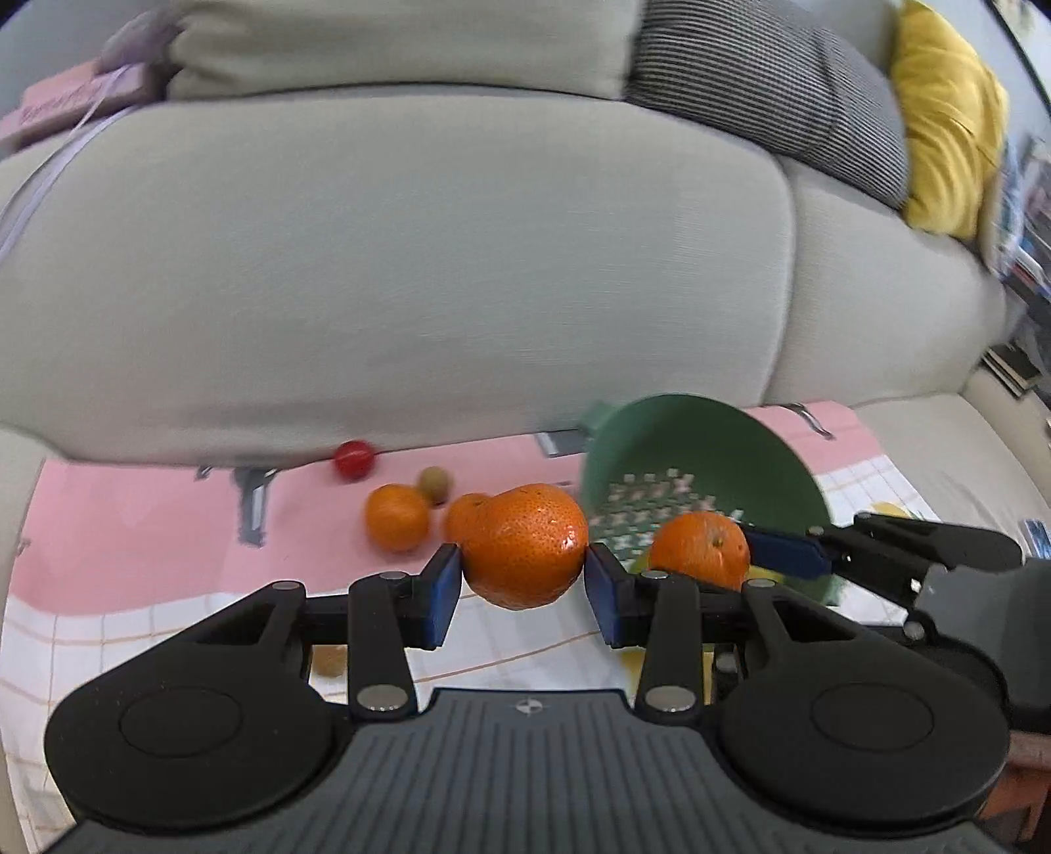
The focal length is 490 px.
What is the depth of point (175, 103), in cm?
24.7
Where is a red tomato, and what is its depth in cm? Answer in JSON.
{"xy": [355, 458], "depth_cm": 35.8}
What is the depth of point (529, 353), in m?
0.40
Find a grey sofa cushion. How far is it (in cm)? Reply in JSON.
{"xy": [753, 69], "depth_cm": 35.9}
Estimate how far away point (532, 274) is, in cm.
36.8
